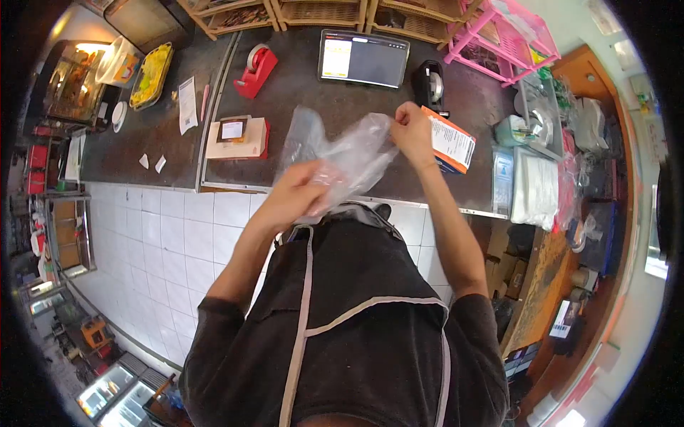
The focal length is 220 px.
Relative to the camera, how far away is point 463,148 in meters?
0.475

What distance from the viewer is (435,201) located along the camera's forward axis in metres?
0.328

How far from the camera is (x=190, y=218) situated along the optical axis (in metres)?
1.402

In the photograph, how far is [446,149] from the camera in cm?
47.4

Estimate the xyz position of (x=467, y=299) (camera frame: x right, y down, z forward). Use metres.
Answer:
(0.194, 0.138, 0.275)

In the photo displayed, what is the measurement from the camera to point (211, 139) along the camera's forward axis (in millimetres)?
534

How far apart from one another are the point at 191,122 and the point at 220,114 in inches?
4.61

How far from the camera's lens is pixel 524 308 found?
689 millimetres

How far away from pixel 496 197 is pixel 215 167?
93.3 centimetres

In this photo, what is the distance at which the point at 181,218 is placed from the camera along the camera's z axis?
139.4cm

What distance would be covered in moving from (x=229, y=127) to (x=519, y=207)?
95.9 centimetres

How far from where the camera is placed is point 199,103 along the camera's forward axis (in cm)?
56.9

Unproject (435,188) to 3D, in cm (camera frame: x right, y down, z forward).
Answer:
(14.8, -3.5, 32.4)

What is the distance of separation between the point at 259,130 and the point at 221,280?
1.299ft

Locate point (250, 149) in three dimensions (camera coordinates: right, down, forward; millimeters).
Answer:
(-246, -167, 542)

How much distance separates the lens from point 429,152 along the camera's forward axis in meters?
0.331
